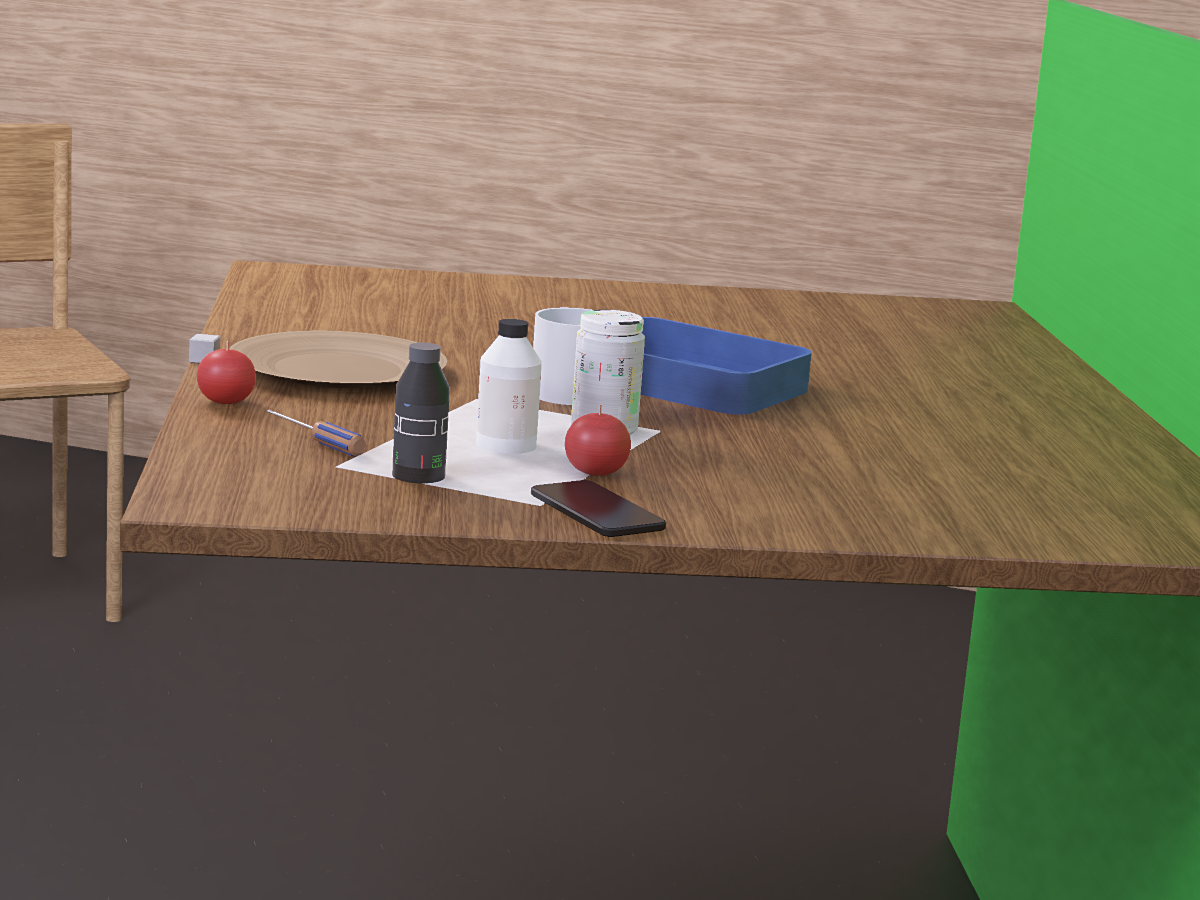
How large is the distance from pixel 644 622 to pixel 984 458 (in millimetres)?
1945

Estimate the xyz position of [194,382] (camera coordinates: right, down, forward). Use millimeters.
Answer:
(-444, -74, 2431)

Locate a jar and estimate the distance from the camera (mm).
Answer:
(609, 366), 2299 mm

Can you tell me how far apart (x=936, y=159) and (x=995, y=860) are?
5.530 ft

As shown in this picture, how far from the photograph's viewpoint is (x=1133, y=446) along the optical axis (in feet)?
8.027

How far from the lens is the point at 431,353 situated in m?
2.101

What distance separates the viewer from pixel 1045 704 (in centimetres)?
294.6

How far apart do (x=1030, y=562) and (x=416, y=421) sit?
588 mm

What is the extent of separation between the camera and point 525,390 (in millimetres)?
2230

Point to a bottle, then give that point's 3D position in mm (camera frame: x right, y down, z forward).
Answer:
(421, 418), at (-169, -30, 2105)

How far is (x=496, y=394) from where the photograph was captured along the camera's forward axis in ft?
7.313

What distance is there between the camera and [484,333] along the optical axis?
2759 millimetres

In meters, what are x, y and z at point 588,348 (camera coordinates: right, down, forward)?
(-0.012, -0.105, 2.302)

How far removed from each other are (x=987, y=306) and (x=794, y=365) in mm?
698

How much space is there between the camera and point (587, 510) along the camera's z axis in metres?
2.049

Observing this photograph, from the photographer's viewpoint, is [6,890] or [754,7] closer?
[6,890]

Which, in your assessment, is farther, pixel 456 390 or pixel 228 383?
pixel 456 390

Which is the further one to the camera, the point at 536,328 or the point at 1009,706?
the point at 1009,706

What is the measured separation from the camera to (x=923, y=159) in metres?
4.380
